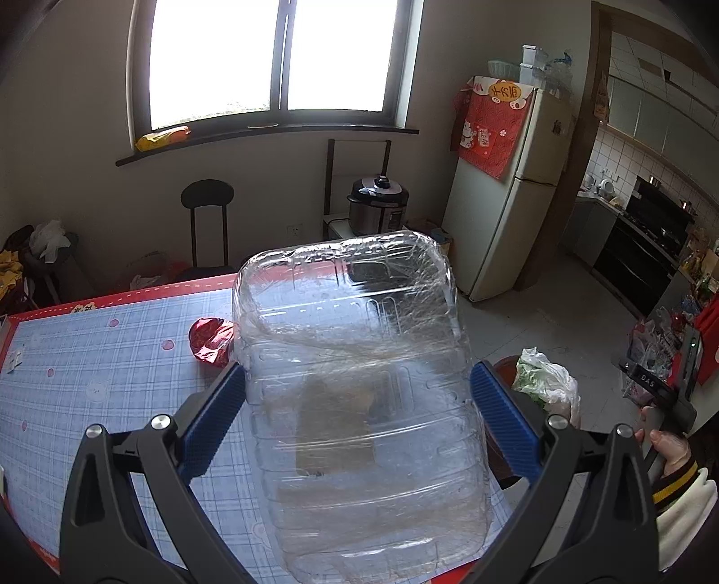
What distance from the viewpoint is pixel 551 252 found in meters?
1.773

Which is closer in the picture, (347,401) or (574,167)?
(347,401)

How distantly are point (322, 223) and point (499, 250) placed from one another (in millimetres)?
1035

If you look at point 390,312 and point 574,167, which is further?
point 574,167

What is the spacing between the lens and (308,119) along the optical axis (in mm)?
1239

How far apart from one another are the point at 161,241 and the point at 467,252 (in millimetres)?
1749

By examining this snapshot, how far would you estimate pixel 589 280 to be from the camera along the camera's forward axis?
7.260ft

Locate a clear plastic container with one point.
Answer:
(360, 395)

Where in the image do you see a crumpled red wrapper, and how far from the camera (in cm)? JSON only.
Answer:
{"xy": [209, 342], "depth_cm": 40.3}

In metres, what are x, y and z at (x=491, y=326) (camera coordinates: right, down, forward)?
(0.818, 0.237, 1.580)

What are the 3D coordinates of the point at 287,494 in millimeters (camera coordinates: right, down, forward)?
(-33, 94, 97)

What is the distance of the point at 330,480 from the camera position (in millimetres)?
102

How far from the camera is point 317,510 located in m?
0.095

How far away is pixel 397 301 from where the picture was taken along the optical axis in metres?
0.131

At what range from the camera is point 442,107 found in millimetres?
1356

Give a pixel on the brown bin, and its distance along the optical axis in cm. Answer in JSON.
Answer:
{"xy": [506, 364], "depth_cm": 50.8}

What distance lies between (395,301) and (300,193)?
4.530ft

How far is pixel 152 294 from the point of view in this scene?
1.658ft

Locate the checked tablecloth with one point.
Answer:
(113, 360)

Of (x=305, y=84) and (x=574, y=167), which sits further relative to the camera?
(x=574, y=167)

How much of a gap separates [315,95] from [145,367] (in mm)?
1427
